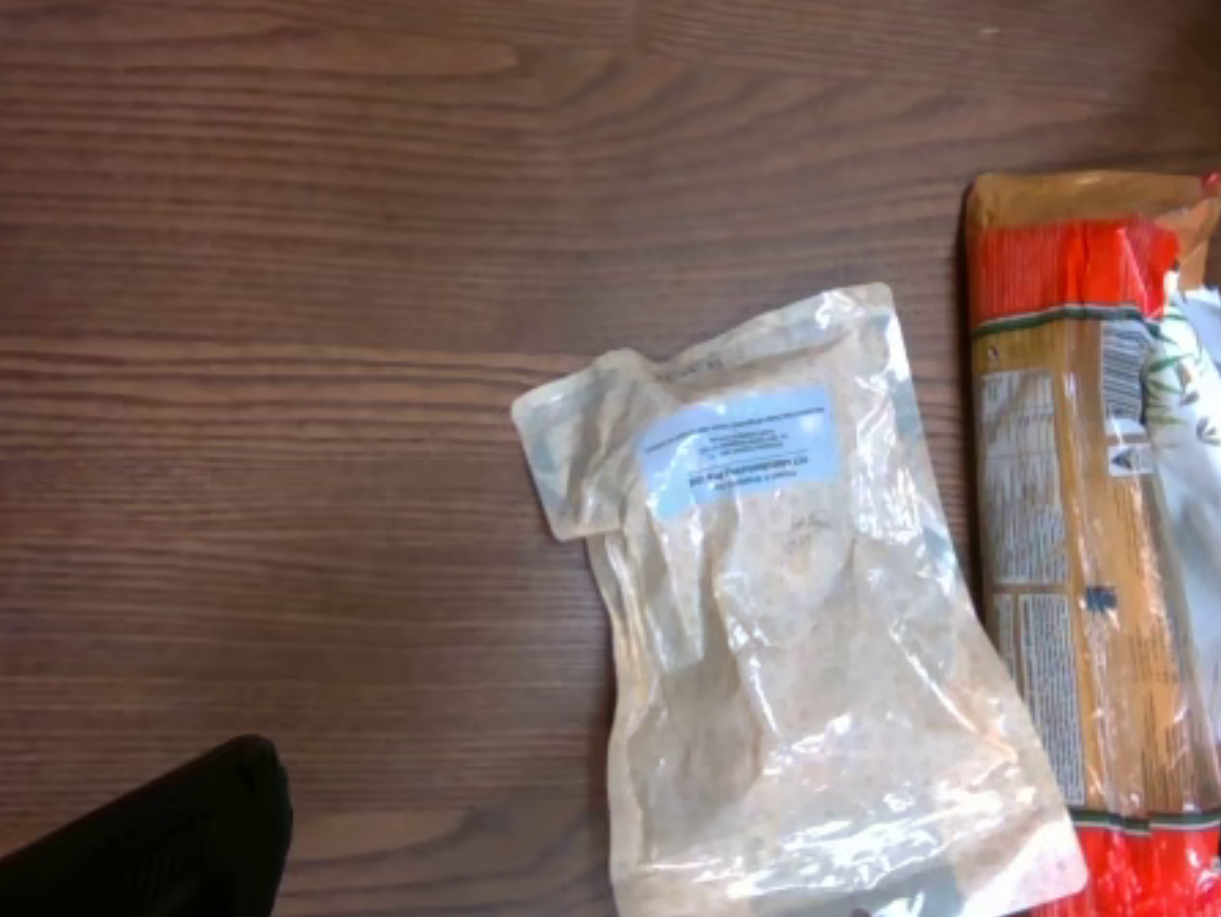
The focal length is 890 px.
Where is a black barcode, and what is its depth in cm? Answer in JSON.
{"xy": [1123, 332], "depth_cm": 31.2}
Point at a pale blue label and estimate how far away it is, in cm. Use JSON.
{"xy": [740, 444], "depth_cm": 30.8}
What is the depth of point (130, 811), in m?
0.074
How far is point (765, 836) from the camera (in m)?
0.295
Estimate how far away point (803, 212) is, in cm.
36.0
